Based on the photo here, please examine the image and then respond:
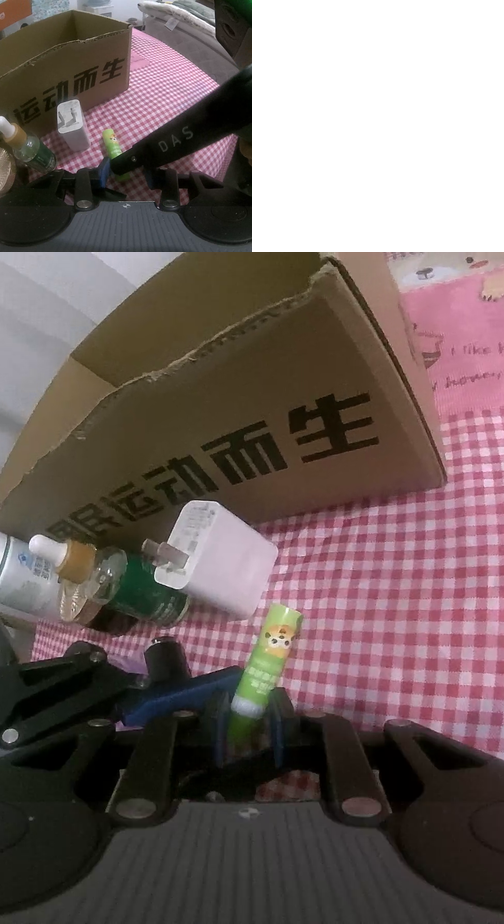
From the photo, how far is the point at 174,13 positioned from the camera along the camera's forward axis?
0.445 metres

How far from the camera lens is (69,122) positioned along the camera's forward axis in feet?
0.453

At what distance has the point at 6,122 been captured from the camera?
8.5 centimetres

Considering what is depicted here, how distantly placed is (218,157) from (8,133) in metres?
0.235

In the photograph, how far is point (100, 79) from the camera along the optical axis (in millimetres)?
174

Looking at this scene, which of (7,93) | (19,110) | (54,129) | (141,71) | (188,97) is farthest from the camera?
(141,71)

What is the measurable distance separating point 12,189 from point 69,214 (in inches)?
5.03

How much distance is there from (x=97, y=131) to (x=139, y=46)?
248 mm

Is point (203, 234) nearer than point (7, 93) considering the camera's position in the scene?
Yes

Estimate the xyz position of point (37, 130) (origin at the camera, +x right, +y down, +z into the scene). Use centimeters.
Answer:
(-11.2, 0.5, 16.1)

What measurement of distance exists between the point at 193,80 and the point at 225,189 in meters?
0.240

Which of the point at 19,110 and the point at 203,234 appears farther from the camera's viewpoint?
the point at 19,110

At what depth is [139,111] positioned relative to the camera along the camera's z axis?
203 millimetres

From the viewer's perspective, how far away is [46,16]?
3.477 feet

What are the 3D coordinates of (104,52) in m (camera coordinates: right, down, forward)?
(-0.024, -0.081, 0.145)

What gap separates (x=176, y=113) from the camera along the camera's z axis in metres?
0.206

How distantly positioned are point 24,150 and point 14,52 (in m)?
0.248

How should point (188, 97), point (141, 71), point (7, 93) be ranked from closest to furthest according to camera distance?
point (7, 93) < point (188, 97) < point (141, 71)

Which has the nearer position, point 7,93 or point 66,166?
point 7,93

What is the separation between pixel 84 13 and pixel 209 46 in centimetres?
45.6

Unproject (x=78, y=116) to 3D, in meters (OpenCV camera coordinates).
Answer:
(-0.048, -0.009, 0.142)

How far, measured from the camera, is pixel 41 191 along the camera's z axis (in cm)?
6.2

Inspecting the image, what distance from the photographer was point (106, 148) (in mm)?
160
